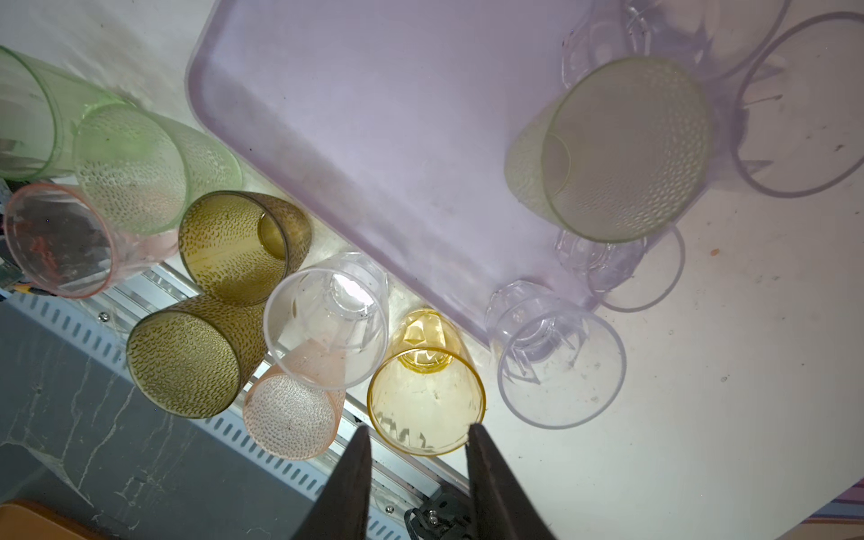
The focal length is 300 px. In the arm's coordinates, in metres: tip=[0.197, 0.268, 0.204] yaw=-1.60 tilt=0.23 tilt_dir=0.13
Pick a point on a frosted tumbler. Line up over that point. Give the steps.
Frosted tumbler: at (73, 254)
Going straight down, the gripper lands at: (419, 275)
Offset right in the picture ≈ -0.245 m
Offset up in the picture ≈ 0.031 m
Picture right, in the arm's axes = (cos(yaw), sin(yaw)) = (cos(-1.60), sin(-1.60)) = (-0.029, -1.000)
Picture up, in the arm's axes = (-sin(yaw), cos(yaw)) = (1.000, -0.029)
Move = offset right × picture right + offset up × picture up = -0.245 × (-0.029, -1.000) + 0.031 × (1.000, -0.029) = (0.038, 0.244) m
Target = tip + move = (0.197, 0.268) + (0.038, 0.244) = (0.235, 0.512) m
Length of the move = √(0.038² + 0.244²) = 0.247 m
Lined up before moving (within 0.02 m)? 0.247 ≥ 0.02, so no
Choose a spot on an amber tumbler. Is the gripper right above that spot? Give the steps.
Amber tumbler: at (244, 233)
Going straight down, the gripper lands at: (419, 275)
Offset right in the picture ≈ -0.147 m
Offset up in the picture ≈ 0.039 m
Picture right, in the arm's axes = (cos(yaw), sin(yaw)) = (cos(-1.60), sin(-1.60)) = (-0.029, -1.000)
Picture up, in the arm's axes = (-sin(yaw), cos(yaw)) = (1.000, -0.029)
Move = offset right × picture right + offset up × picture up = -0.147 × (-0.029, -1.000) + 0.039 × (1.000, -0.029) = (0.043, 0.146) m
Target = tip + move = (0.197, 0.268) + (0.043, 0.146) = (0.240, 0.414) m
Length of the move = √(0.043² + 0.146²) = 0.152 m
Lined up (within 0.02 m)? 0.152 ≥ 0.02, so no
